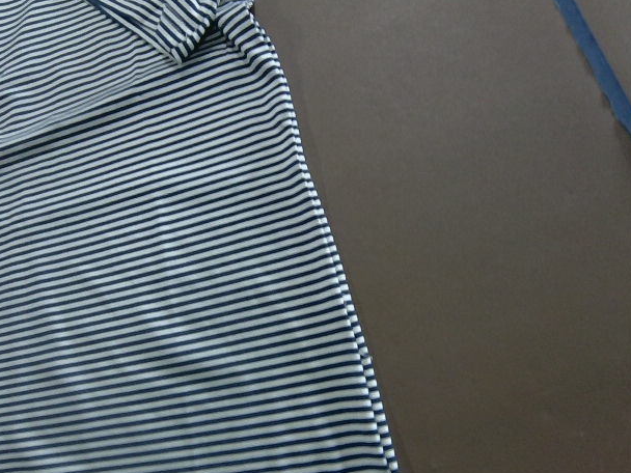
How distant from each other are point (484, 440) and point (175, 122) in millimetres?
279

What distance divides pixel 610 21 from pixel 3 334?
445 mm

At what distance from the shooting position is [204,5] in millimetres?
341

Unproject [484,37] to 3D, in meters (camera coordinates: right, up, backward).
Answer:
(0.103, 0.121, -0.294)

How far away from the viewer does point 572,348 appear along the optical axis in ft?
0.82

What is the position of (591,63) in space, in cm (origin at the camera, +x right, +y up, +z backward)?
(15.7, 9.9, -27.5)

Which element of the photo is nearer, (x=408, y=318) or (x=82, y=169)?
(x=408, y=318)

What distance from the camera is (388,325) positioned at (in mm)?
277

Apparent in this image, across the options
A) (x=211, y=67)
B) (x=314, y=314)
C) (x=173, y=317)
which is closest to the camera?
(x=314, y=314)

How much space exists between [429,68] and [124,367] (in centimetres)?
27.4

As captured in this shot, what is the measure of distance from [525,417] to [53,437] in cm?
29.4

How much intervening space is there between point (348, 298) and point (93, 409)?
18.4 centimetres

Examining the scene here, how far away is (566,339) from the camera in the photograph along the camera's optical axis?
0.25 metres

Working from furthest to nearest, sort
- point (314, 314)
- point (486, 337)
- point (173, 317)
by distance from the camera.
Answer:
point (173, 317), point (314, 314), point (486, 337)

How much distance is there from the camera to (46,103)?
0.37m

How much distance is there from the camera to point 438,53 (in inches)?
11.78

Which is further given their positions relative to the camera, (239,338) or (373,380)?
(239,338)

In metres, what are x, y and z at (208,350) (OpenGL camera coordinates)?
(-0.067, -0.071, -0.300)

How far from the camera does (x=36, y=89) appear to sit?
14.71 inches

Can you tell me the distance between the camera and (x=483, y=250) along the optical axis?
271 mm

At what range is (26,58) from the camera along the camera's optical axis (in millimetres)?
380
